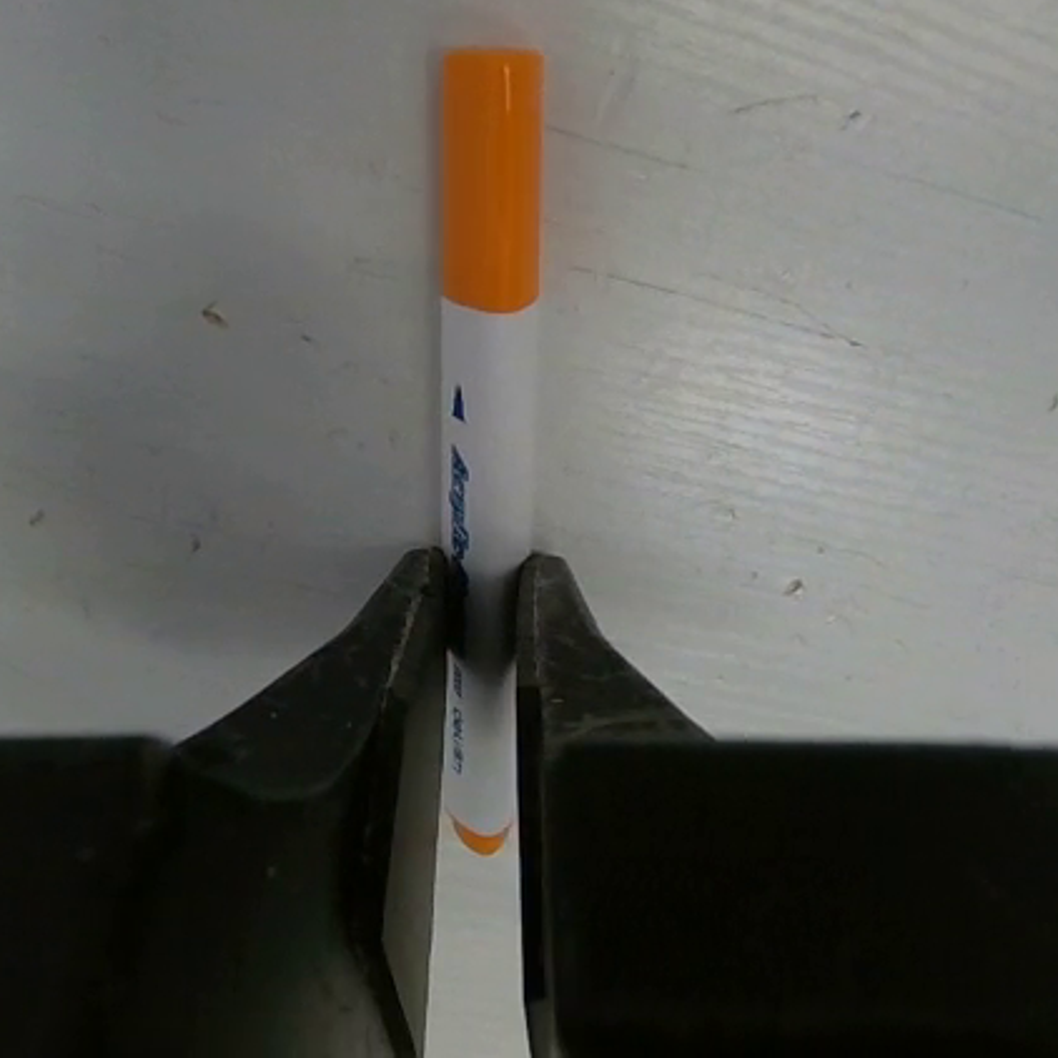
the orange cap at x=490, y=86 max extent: 0.031 meters
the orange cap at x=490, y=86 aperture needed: 0.012 meters
